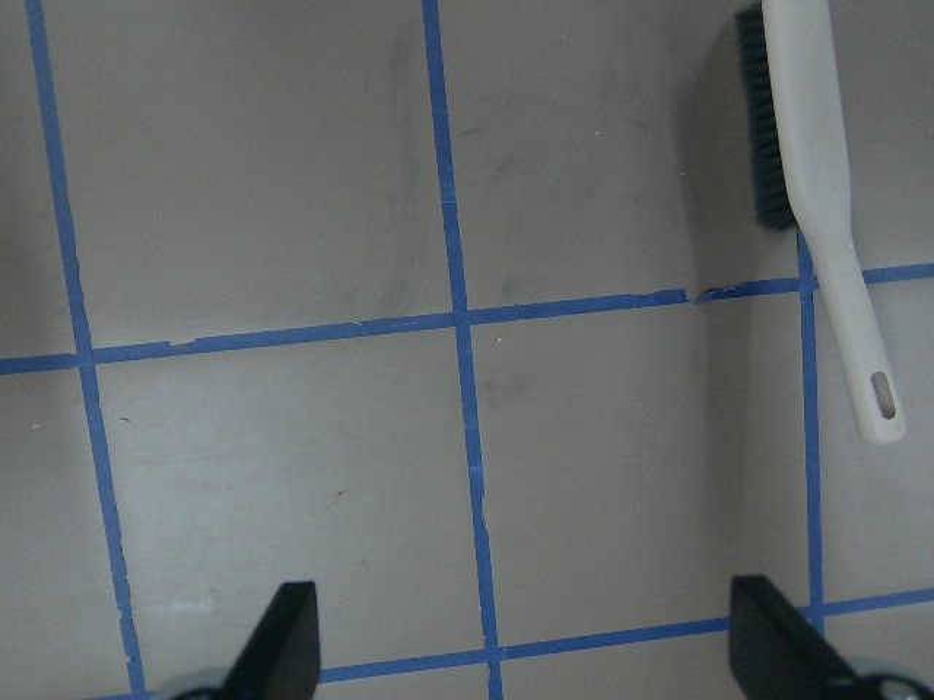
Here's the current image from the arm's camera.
Would a move to the left bring the gripper in line with the brush handle at (867,371)? (Y/N)
N
Identify whether the end effector should move up or down in the wrist image to point at the brush handle at (867,371).
Up
The brush handle at (867,371): how far in front of the fingers, along the direction the hand points?
230 millimetres
